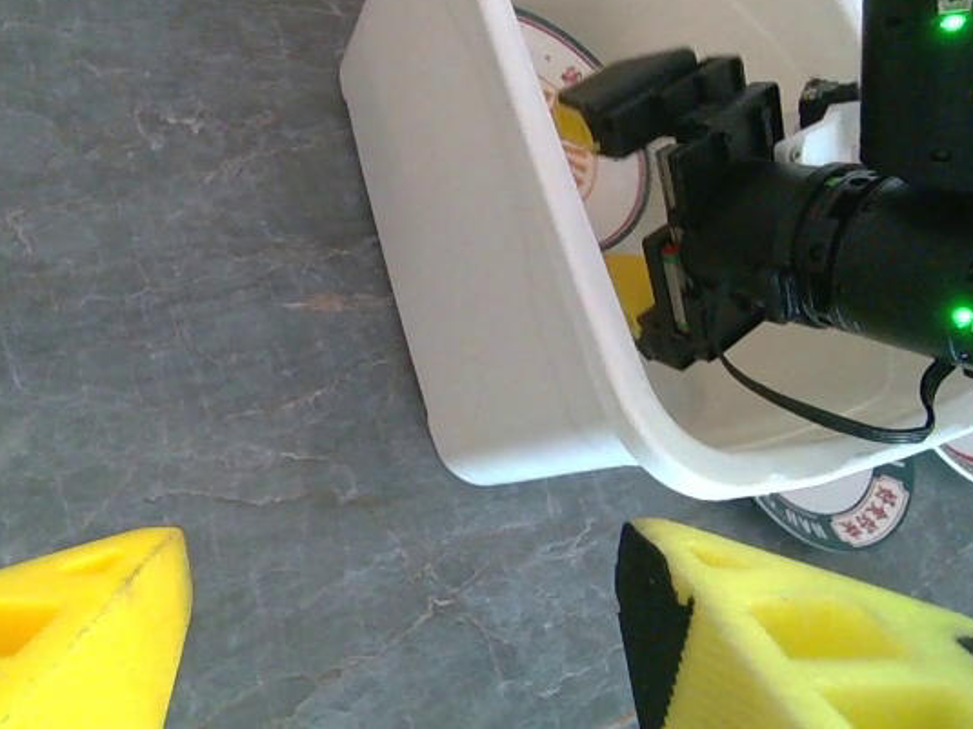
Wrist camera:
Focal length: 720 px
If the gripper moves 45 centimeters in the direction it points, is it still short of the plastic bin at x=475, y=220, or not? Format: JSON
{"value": false}
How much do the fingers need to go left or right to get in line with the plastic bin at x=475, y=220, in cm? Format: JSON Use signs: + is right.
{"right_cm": 3.1}
